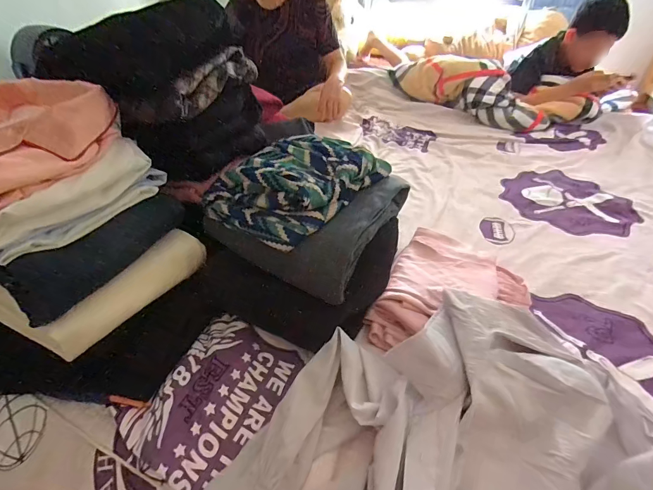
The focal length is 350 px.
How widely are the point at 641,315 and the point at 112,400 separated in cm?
85.7

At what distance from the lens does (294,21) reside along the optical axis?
1.302 m

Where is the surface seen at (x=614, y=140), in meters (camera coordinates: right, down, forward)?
(0.982, -0.355, 1.199)

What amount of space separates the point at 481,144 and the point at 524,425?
3.299 ft

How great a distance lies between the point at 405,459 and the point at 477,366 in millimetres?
145

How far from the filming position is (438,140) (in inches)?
47.91

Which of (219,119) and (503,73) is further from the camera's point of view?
(503,73)

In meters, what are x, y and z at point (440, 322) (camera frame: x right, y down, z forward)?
(0.166, 0.113, 0.514)

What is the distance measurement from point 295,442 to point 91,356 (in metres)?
0.365

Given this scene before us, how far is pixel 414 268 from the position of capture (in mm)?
622

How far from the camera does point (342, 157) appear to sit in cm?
55.4

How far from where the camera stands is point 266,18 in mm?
1279

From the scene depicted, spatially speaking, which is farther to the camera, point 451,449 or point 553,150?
point 553,150

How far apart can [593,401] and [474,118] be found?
46.05 inches

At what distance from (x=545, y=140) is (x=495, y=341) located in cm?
106.5

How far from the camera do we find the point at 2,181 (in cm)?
38.9

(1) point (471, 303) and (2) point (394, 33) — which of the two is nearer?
(1) point (471, 303)

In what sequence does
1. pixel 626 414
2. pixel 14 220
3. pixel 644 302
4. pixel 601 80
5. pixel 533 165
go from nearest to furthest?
pixel 14 220 → pixel 626 414 → pixel 644 302 → pixel 533 165 → pixel 601 80

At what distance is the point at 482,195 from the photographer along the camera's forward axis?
0.950 m

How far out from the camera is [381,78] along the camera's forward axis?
1.496 meters

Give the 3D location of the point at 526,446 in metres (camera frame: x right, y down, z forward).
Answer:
(0.225, 0.228, 0.398)

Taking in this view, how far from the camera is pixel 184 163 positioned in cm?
54.3

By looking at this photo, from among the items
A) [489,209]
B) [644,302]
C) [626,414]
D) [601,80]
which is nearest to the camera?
[626,414]
